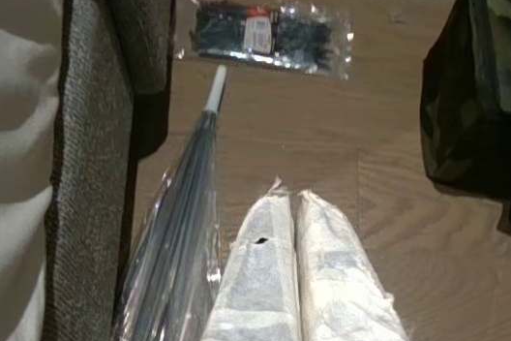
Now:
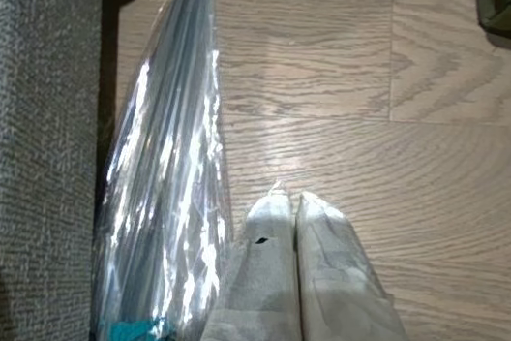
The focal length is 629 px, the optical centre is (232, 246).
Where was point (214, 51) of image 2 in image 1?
[214, 192]
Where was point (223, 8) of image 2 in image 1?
[221, 162]
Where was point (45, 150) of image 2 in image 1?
[88, 235]
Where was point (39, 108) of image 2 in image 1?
[87, 204]
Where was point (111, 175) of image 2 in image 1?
[126, 288]
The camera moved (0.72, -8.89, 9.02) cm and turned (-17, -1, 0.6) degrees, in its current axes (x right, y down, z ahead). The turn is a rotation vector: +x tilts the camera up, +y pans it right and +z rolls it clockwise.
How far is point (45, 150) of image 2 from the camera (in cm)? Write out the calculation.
In image 1: (88, 235)
Lens distortion: small
With the camera's turn undone = (88, 235) rotated by (17, 1, -0.6) degrees = (91, 44)
Disparity in y = 44 - 150 = -106 px
Pixels from centre = 44 - 246 = -202 px
Depth = (focal length * move down - pixels from centre * move ahead) / disparity = (629 * (-8.89) - (-202) * 9.02) / (-106) = (-5591.81 - (-1822.04)) / (-106) = -3769.77 / (-106) = 35.6 cm
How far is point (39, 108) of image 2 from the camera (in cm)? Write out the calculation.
In image 1: (87, 204)
Lens distortion: small
With the camera's turn undone = (87, 204) rotated by (17, 1, -0.6) degrees = (88, 9)
Disparity in y = 9 - 108 = -99 px
Pixels from centre = 9 - 246 = -237 px
Depth = (focal length * move down - pixels from centre * move ahead) / disparity = (629 * (-8.89) - (-237) * 9.02) / (-99) = (-5591.81 - (-2137.74)) / (-99) = -3454.07 / (-99) = 34.9 cm
